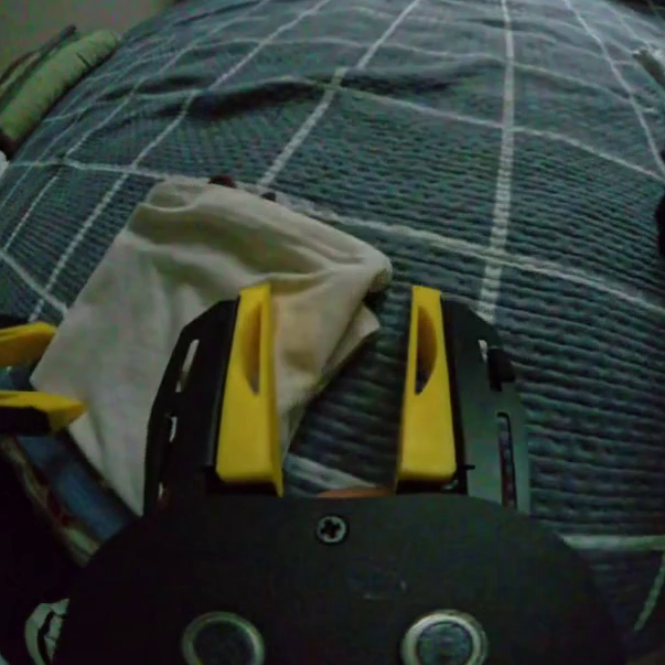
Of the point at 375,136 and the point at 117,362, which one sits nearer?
the point at 117,362

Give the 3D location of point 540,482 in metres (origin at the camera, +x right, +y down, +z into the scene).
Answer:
(0.120, 0.092, 0.148)

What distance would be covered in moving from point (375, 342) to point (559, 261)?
151 millimetres

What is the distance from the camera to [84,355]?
7.88 inches

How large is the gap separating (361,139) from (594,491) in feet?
1.11

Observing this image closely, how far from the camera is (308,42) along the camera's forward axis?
0.36m

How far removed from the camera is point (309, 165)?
256 mm

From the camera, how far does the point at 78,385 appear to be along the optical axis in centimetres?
19.2

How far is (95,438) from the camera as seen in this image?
17.7 cm

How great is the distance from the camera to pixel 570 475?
0.14m

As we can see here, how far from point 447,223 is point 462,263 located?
0.04 m

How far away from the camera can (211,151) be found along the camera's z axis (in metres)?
0.28

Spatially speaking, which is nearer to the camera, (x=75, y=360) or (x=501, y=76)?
(x=75, y=360)

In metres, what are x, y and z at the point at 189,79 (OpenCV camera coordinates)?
(-0.240, -0.395, 0.365)

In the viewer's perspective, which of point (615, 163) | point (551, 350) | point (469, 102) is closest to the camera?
point (551, 350)

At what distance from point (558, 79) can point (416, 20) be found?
11.63 inches

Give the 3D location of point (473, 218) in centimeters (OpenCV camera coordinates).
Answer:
(10.9, -8.6, 21.3)

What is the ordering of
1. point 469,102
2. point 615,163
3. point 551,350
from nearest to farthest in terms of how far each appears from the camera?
point 551,350
point 615,163
point 469,102

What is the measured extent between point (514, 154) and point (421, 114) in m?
0.11

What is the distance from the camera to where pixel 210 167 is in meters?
0.27

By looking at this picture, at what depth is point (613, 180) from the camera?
0.20 meters

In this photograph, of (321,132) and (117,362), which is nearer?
(117,362)

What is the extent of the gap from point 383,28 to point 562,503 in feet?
2.15
